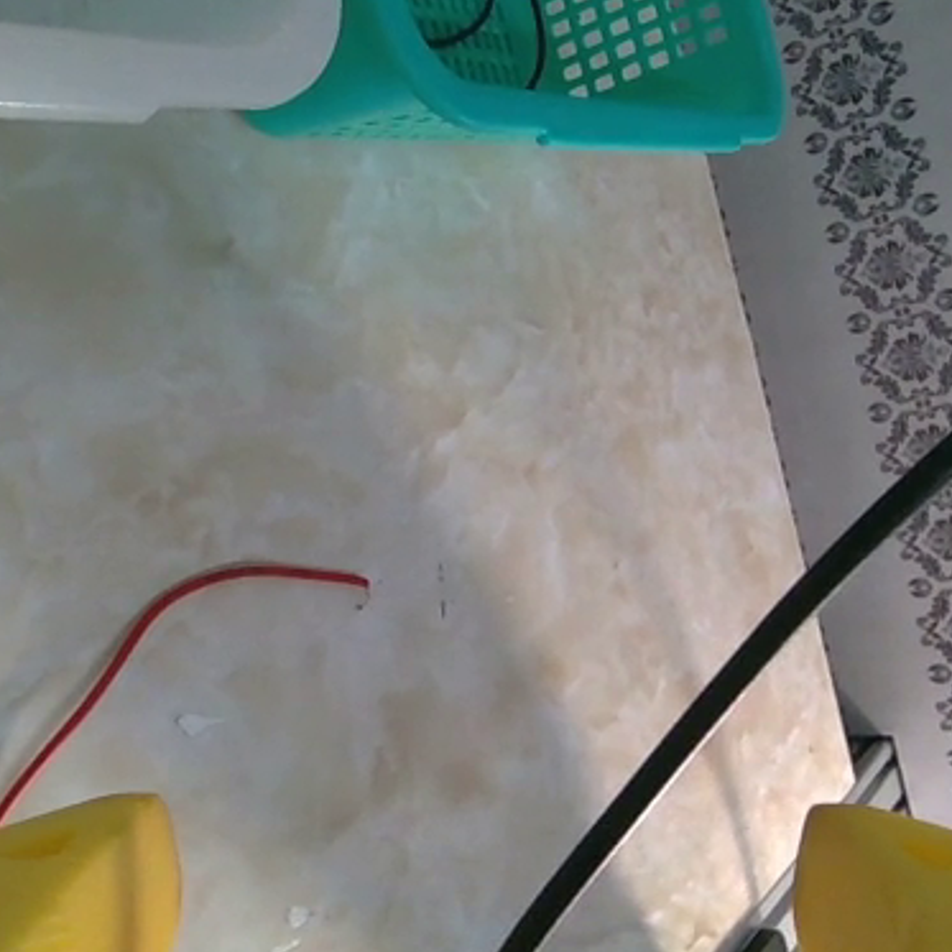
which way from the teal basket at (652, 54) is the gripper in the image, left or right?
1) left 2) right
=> 1) left
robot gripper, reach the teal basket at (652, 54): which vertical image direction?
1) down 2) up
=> 2) up
